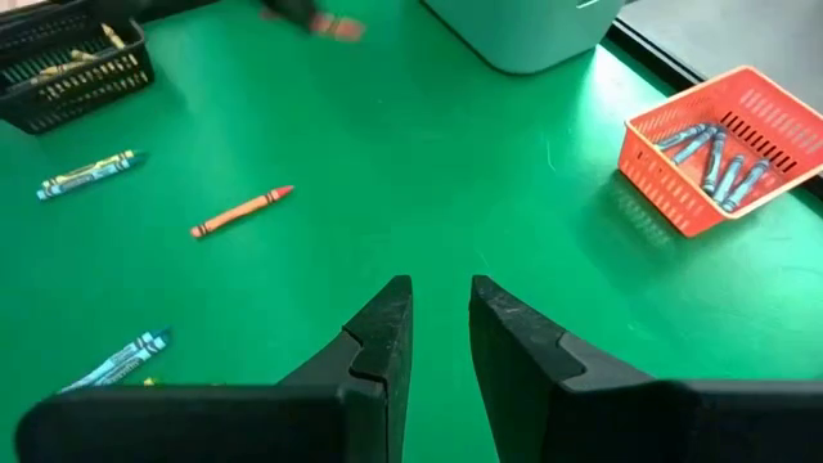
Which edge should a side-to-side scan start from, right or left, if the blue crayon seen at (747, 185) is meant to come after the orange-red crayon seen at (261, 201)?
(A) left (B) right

(A) left

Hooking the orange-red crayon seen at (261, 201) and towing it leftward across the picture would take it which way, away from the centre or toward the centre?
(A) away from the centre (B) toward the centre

(A) away from the centre

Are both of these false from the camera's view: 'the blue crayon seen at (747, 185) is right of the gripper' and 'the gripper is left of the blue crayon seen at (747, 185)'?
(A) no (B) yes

(A) no

